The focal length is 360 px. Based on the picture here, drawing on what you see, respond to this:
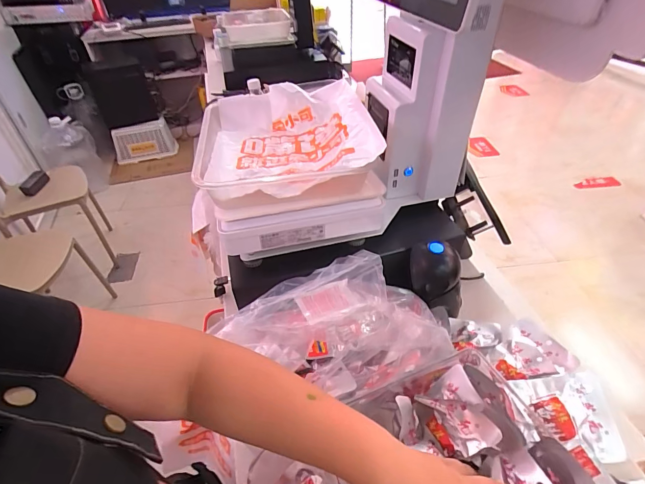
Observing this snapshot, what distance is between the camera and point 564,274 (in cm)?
152.4

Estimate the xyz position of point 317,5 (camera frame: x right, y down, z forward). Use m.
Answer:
(-0.026, -1.302, 1.958)

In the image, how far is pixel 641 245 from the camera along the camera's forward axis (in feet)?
5.278

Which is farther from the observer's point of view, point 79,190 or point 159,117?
point 159,117

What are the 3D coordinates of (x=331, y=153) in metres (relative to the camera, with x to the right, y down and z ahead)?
(0.015, -0.143, 0.576)

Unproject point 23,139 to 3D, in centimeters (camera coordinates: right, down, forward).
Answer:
(-160.9, -55.3, 191.6)

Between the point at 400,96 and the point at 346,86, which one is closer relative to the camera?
the point at 400,96

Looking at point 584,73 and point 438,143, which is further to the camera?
point 438,143

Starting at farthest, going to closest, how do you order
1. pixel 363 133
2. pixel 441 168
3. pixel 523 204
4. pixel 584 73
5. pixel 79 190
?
pixel 523 204
pixel 79 190
pixel 441 168
pixel 363 133
pixel 584 73

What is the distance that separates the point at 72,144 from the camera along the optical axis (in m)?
2.175

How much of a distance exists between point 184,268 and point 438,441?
163.6cm

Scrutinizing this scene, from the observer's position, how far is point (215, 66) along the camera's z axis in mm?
1885

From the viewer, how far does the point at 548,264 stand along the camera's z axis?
1553mm

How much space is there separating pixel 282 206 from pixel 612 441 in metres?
0.496

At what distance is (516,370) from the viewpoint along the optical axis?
47.5 cm

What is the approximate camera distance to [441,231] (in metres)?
0.606

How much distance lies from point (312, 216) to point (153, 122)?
240.8 centimetres

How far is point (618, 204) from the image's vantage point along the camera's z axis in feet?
5.966

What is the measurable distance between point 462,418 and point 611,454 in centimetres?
20.6

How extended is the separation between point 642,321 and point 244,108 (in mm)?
1654

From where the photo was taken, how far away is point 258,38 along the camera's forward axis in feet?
4.646

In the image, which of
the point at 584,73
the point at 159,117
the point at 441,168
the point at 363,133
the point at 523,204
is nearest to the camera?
the point at 584,73

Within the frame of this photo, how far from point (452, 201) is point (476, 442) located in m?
0.476
